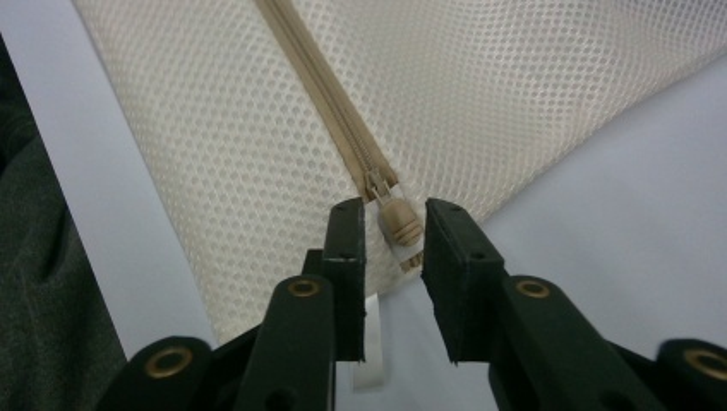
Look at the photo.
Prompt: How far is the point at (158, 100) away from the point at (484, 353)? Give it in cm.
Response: 12.6

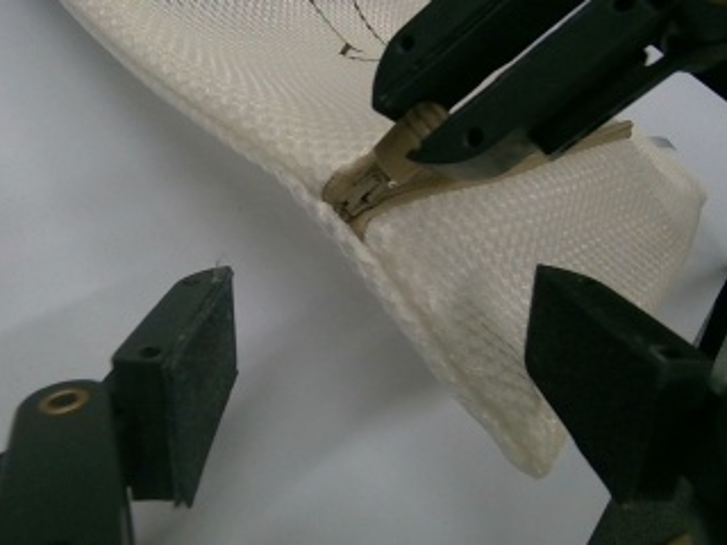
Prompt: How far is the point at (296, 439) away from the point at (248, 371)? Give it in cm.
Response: 2.3

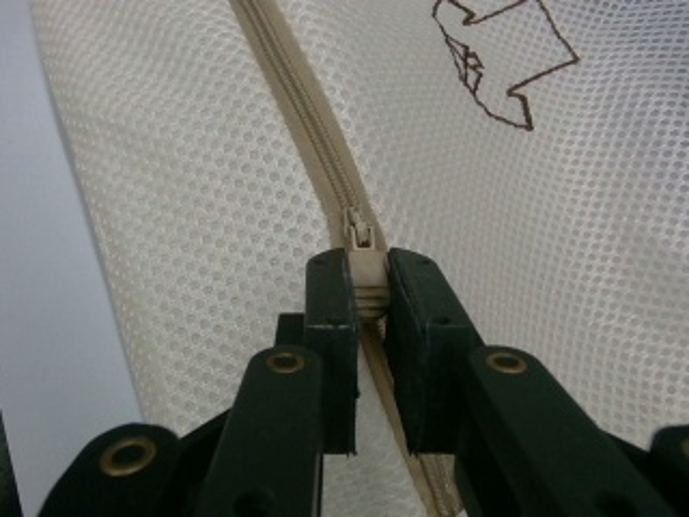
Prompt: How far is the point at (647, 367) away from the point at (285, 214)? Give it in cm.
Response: 12.1

